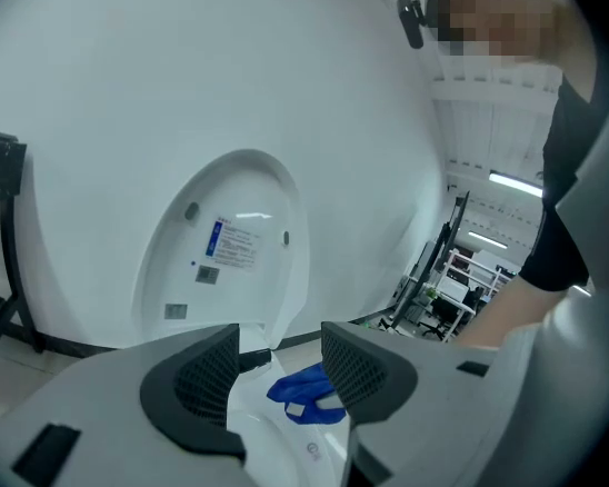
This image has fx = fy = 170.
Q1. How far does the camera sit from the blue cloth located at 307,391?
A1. about 26.3 cm

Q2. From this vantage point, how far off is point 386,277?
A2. about 184.4 cm

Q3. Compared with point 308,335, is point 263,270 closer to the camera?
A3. yes

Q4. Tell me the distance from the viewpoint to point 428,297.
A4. about 171.9 cm

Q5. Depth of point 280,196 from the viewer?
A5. about 45.3 cm

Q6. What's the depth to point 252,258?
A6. about 43.3 cm

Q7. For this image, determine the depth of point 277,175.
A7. about 42.0 cm

